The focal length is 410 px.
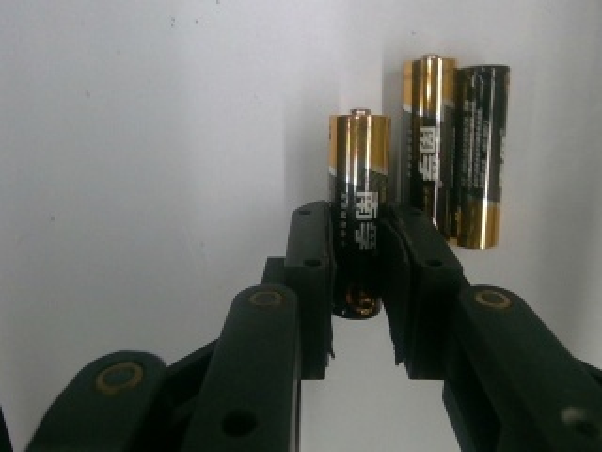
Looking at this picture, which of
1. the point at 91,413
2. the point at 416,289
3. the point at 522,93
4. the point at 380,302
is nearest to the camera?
the point at 91,413

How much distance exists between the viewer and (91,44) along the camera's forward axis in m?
0.112

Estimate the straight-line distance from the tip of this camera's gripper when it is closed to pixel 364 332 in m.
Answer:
0.036

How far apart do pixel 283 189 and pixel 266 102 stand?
0.025 m

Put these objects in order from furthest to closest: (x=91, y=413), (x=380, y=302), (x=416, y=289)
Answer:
(x=380, y=302), (x=416, y=289), (x=91, y=413)

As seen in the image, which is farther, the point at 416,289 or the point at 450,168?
the point at 450,168

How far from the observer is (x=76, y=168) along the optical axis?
120 mm

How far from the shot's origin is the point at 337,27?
11.1 centimetres

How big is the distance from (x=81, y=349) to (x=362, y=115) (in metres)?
0.114

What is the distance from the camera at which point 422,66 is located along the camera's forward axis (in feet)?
0.336

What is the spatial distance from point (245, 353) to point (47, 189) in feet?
0.311

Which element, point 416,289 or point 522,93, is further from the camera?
point 522,93

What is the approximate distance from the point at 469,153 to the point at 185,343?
10.3cm

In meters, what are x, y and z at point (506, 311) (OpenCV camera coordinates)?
(0.034, 0.014, 0.065)

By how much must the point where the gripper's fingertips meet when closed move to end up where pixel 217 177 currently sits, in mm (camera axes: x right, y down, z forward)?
(-39, -20, 9)

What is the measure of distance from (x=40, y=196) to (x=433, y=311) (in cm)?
11.3

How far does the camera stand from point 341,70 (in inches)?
4.47

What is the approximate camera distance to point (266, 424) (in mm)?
47

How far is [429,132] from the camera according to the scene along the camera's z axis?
0.105m

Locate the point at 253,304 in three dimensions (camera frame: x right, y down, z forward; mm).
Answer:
(-8, 13, 70)

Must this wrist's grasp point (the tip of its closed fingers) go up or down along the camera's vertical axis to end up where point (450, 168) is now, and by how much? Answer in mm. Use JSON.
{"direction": "up", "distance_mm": 22}

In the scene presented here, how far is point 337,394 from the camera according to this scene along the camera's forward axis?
139 mm

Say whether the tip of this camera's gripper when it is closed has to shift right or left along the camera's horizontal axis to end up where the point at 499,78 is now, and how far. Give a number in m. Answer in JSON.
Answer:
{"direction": "right", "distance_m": 0.036}

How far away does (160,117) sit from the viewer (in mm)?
116

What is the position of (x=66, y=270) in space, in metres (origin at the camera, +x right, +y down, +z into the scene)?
(-0.071, 0.013, 0.127)

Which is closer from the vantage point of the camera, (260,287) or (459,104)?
(260,287)
